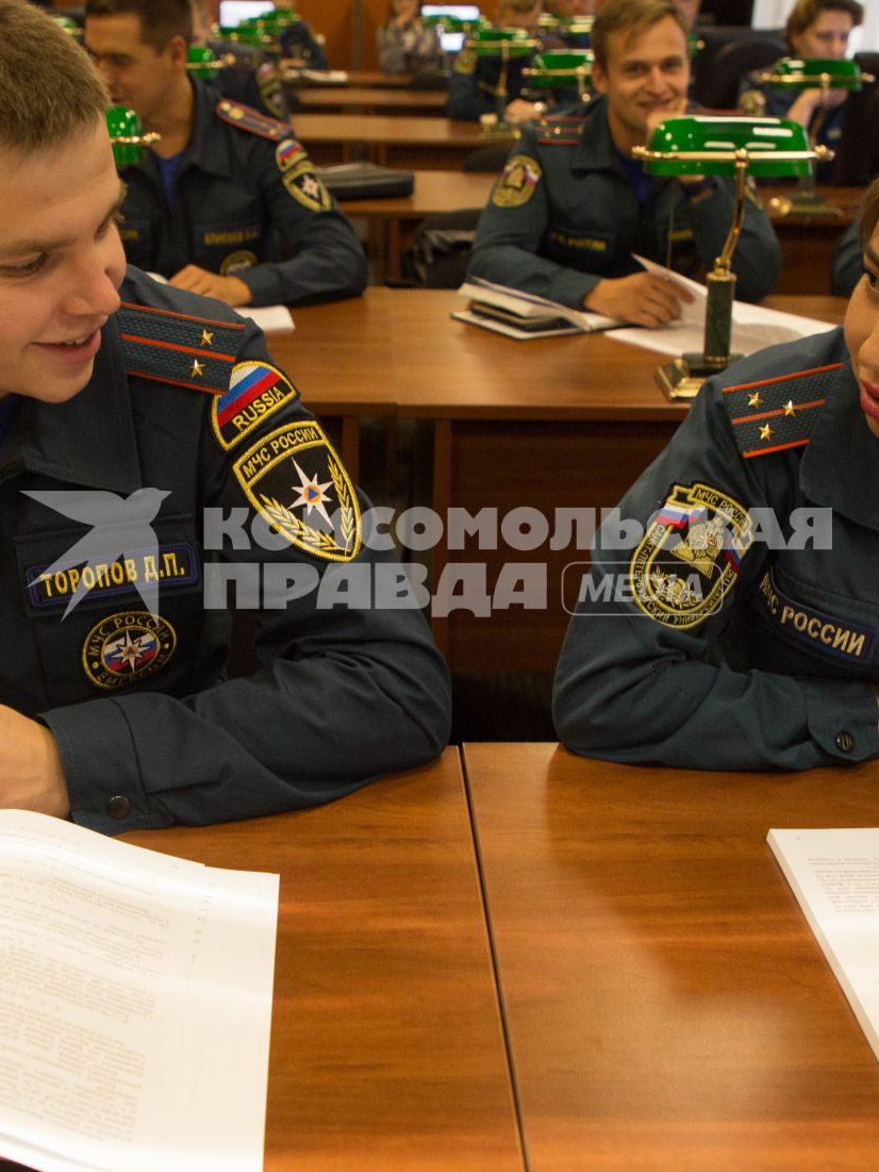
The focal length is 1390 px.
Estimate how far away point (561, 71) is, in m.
4.418
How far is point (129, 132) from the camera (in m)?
2.338
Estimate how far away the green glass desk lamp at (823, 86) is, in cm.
343.9
